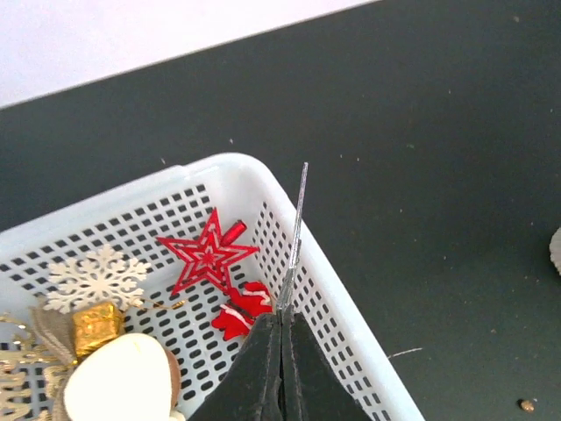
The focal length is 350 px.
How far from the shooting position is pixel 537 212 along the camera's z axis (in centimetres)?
37.8

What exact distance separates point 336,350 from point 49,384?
0.722 ft

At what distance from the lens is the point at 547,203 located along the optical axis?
1.258 feet

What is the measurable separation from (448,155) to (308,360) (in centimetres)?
41.4

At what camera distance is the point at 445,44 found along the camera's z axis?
1.710ft

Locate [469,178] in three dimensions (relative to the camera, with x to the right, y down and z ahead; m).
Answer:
(0.220, -0.040, 0.401)

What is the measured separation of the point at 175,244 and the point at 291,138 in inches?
8.02

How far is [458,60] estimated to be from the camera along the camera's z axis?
19.81 inches

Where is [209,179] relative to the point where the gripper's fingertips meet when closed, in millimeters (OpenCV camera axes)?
(-60, -61, 189)

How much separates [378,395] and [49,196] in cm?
39.5

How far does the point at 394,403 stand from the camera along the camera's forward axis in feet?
0.647

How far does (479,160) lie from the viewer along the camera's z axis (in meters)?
0.413

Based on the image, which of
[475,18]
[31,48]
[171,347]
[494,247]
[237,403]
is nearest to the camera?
[237,403]

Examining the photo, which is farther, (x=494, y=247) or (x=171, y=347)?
(x=494, y=247)

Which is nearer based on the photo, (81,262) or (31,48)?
(81,262)

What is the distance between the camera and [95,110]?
0.455 m

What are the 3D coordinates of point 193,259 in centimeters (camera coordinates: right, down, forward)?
(-8.0, 4.2, 31.2)

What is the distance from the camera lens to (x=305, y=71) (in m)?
0.491

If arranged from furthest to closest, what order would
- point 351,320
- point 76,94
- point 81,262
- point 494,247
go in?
point 76,94 > point 494,247 > point 81,262 > point 351,320

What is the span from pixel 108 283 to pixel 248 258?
12.7 cm

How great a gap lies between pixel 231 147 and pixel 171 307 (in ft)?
0.662

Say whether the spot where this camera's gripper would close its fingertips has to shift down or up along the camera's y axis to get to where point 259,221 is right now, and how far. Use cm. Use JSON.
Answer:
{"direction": "up", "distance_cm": 2.6}

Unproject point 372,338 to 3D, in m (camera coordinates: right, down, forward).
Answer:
(0.057, 0.078, 0.213)

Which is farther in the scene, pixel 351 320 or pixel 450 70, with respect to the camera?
pixel 450 70

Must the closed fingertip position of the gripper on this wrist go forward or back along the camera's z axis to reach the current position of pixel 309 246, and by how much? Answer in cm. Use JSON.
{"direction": "forward", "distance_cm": 14.7}

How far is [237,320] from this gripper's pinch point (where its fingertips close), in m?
0.218

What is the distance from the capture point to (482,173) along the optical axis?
1.327ft
